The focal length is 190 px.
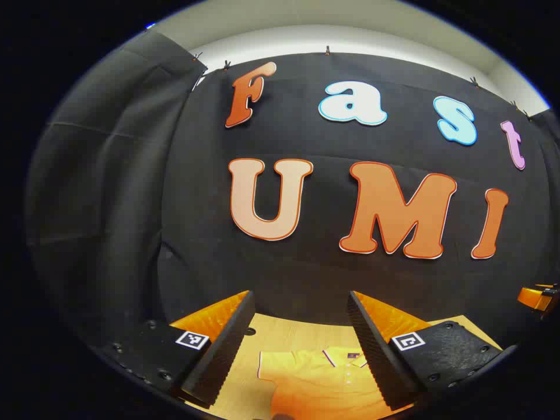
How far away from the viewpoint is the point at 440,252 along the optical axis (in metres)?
0.411

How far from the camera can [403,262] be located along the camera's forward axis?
1.565ft

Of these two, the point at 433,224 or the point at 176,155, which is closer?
the point at 433,224

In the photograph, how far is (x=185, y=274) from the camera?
681mm

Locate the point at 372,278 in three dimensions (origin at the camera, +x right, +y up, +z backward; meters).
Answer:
(0.308, -0.265, -0.536)

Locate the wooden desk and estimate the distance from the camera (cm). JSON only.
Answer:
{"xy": [284, 335], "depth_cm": 54.2}

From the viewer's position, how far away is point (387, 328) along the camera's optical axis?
0.240 ft

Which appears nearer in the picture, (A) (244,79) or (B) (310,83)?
(B) (310,83)

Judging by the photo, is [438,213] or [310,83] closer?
[438,213]

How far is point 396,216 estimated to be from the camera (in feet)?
1.548

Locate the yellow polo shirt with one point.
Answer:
(319,379)

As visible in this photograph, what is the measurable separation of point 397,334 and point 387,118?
0.638 meters

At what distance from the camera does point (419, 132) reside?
42.2 cm

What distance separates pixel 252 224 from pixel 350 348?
0.624 meters

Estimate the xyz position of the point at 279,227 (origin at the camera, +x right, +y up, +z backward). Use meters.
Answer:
(-0.002, -0.068, -0.630)

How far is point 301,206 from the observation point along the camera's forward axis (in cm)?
59.5

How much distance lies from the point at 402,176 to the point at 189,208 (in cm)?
77.1

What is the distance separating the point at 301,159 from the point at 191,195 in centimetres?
46.0

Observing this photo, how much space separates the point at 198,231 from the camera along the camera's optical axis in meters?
0.696
